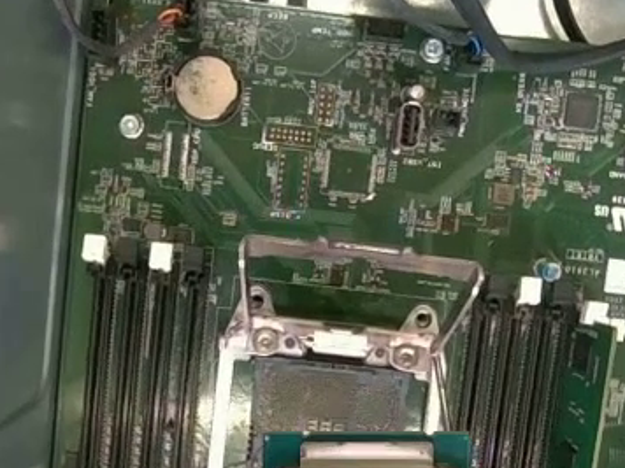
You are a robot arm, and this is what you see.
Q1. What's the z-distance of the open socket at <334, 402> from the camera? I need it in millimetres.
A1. ~230 millimeters

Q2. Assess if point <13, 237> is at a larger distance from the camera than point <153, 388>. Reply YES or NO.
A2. NO

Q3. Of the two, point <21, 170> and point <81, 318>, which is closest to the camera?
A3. point <21, 170>

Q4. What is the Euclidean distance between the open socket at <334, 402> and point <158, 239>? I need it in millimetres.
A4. ~80 millimeters

